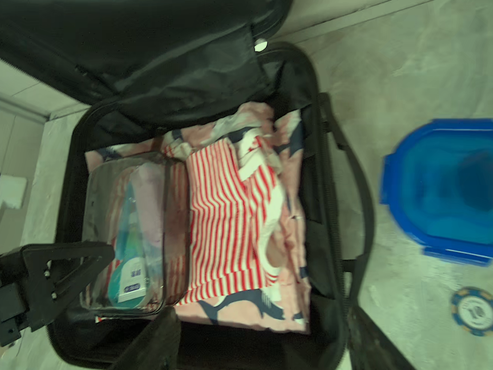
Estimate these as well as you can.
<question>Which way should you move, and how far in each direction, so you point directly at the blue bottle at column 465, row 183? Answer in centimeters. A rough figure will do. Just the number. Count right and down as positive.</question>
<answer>[+14, +0]</answer>
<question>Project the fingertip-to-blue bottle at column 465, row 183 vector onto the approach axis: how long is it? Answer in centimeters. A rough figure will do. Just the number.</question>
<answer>9</answer>
